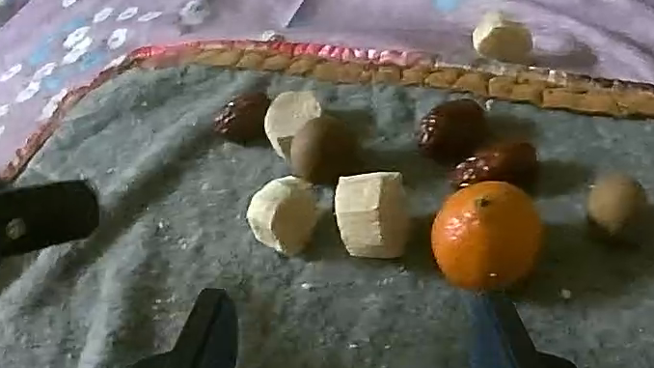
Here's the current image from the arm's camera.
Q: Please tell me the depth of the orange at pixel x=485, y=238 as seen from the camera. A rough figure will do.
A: About 17 cm
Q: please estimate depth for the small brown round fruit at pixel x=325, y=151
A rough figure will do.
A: About 22 cm
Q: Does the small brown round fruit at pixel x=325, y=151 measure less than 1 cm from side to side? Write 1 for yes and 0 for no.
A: 0
